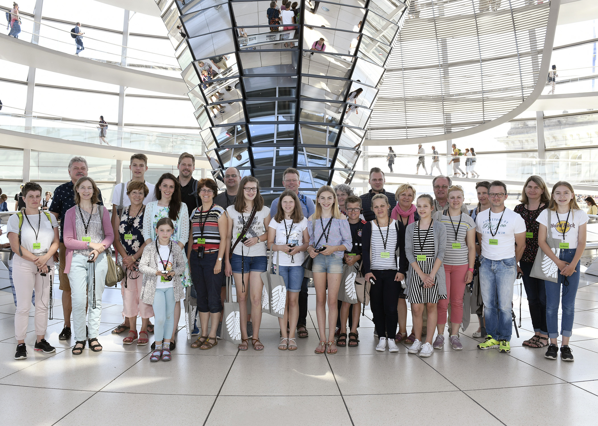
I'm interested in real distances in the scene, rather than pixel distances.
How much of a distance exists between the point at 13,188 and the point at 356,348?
85.1 ft

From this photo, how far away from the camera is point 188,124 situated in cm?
2739

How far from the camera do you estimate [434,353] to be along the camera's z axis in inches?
180

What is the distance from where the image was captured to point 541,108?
69.2 ft

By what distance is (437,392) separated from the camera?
139 inches

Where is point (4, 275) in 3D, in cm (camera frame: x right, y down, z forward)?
(-594, 127, 846)

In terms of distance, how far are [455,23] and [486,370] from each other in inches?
692

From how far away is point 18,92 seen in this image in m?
23.8

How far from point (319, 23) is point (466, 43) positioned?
44.5 ft

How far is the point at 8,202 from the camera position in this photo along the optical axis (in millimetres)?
23531

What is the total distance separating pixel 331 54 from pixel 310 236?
14.6 ft

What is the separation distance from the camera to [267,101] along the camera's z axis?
8.05 metres

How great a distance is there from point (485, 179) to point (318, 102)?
15067 mm

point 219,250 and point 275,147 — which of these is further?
point 275,147

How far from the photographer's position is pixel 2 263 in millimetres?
8555

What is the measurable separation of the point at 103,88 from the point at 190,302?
25121 mm

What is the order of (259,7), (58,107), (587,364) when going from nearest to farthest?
(587,364), (259,7), (58,107)

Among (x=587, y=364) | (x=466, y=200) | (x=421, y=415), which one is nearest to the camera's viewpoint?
(x=421, y=415)

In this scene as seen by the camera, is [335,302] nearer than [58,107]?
Yes

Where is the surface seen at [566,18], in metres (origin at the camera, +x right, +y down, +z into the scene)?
(11.86, -8.65, 18.59)

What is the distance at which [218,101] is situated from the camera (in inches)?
331

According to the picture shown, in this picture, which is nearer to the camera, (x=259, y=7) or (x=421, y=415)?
(x=421, y=415)

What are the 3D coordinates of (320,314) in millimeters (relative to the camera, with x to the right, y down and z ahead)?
(235, 1112, 4602)
